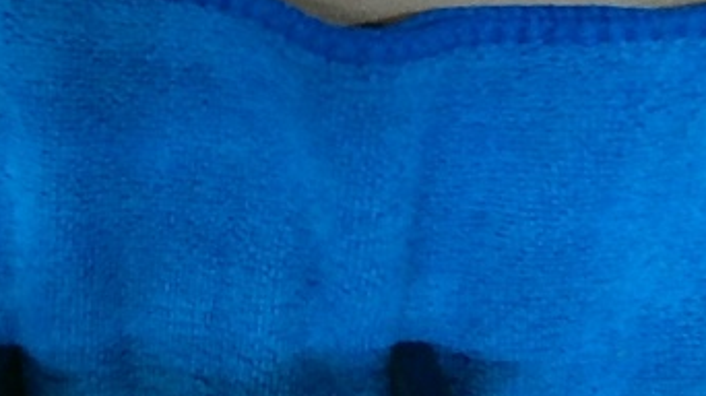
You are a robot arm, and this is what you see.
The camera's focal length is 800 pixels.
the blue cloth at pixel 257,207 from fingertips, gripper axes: Right 10 mm, then up 41 mm, then back 21 mm
